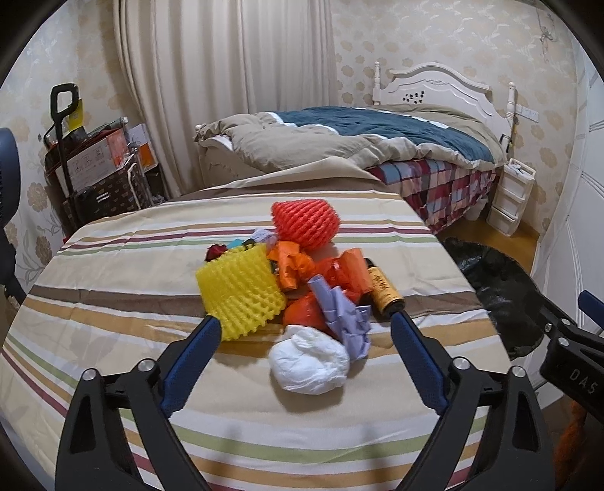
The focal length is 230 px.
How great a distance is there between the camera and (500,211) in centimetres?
130.2

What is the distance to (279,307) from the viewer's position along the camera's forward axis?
193mm

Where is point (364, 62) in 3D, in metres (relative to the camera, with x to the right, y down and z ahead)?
(0.697, -2.181, 1.896)

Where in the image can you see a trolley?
(94, 162)

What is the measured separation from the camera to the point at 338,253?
0.274 m

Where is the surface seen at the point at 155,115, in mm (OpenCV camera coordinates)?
(-1152, -1077, 1295)

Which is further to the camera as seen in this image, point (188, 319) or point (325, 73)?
point (325, 73)

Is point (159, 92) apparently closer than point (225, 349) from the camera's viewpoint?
No

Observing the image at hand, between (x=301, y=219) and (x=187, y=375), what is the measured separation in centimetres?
19.5

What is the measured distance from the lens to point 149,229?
0.346 meters

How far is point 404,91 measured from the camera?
1.808 metres

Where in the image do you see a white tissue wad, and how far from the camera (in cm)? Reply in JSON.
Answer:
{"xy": [308, 363], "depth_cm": 14.5}

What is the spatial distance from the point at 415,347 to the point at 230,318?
0.135m

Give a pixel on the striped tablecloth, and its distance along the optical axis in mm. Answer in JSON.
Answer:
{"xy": [113, 287], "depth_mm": 236}

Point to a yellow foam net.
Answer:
[240, 295]

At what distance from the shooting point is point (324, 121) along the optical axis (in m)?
0.973

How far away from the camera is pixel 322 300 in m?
0.171

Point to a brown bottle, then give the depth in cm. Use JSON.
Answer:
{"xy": [383, 289], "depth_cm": 19.7}

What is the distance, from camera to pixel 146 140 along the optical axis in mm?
1246

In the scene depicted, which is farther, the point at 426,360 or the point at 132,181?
the point at 132,181

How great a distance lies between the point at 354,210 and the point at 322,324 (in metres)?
0.225

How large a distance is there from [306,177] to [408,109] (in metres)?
1.982

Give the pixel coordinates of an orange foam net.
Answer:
(306, 223)
